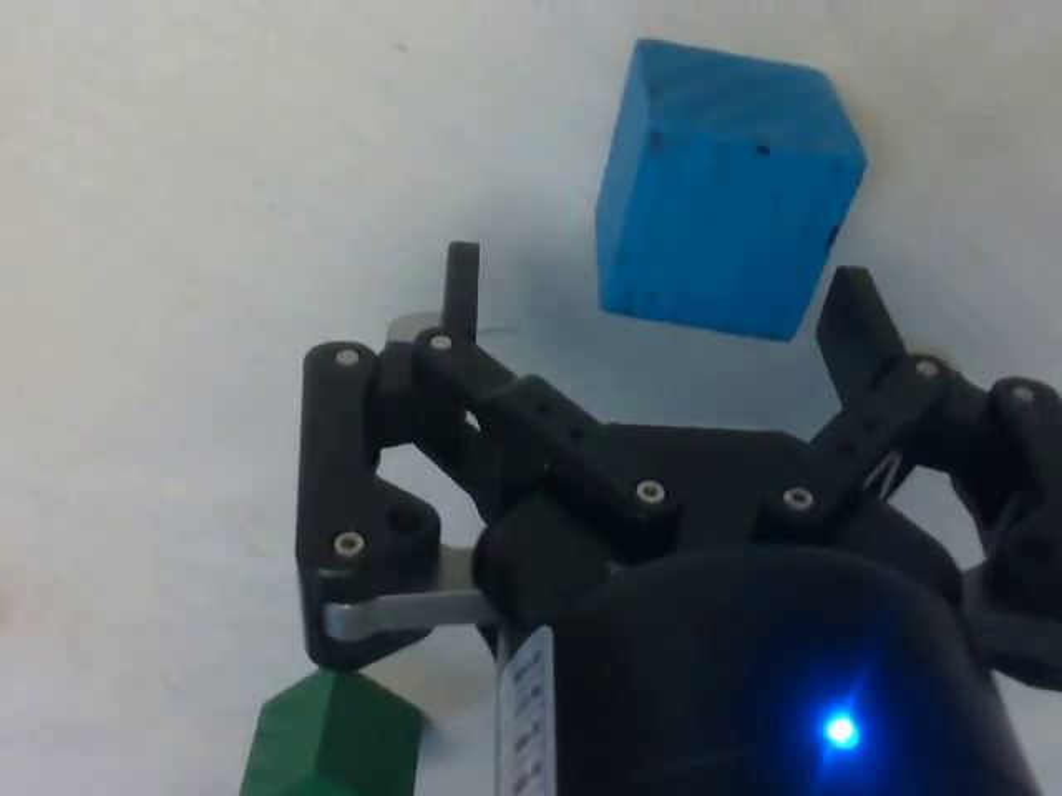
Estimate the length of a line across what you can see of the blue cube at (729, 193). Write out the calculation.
Actual size ≈ 6.8 cm
Edge pixels: (705, 329), (754, 58)
Size in the image = √((754 − 705)² + (329 − 58)²) = 275 px
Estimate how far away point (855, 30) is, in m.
0.249
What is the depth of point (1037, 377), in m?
0.315
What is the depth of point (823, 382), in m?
0.318
